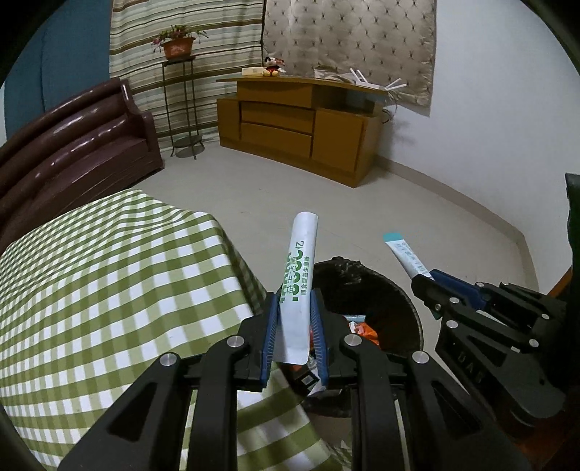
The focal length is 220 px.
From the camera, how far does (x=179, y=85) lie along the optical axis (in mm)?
1447

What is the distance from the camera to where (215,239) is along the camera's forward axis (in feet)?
0.705

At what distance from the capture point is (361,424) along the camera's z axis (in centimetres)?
4.4

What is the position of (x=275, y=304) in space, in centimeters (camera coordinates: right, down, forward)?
(-0.9, 3.1, 11.3)

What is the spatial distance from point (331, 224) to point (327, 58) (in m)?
1.391

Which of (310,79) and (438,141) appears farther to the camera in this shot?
(438,141)

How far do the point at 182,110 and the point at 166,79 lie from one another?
1.230 feet

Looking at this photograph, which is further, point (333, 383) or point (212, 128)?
point (212, 128)

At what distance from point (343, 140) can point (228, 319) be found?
133.1cm

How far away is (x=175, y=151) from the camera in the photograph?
1809 millimetres

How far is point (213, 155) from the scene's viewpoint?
5.816 feet

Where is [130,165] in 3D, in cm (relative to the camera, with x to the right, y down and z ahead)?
(-128.1, -62.1, 133.2)

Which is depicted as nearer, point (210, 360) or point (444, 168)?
point (210, 360)

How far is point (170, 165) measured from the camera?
167.3 cm

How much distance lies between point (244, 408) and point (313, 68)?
2.090 metres

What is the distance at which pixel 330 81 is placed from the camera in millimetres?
1029

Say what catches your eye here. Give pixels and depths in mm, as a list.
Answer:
- white sachet (299,286): 126 mm

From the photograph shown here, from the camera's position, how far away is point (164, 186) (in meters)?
1.417
